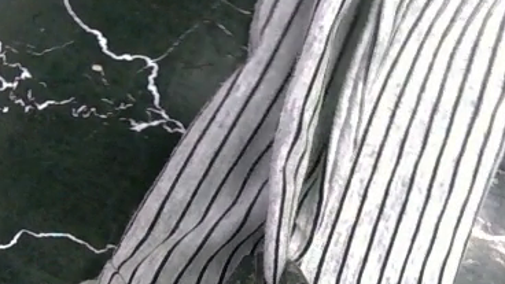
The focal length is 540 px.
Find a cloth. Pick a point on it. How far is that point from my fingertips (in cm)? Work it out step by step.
Where the fingertips would meet: at (275, 274), depth ≈ 14.9 cm
Cloth: at (342, 158), depth ≈ 15.6 cm
Ahead = object depth − fingertip depth = 15.6 − 14.9 = 0.7 cm
Right of the fingertips ≈ 2.0 cm
Down from the fingertips ≈ -3.3 cm
Total distance = √(ahead² + right² + down²) = √(0.7² + 2.0² + (-3.3)²) = 3.9 cm
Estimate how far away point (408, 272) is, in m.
0.167
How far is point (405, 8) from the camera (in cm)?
15.4
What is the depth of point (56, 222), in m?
0.162
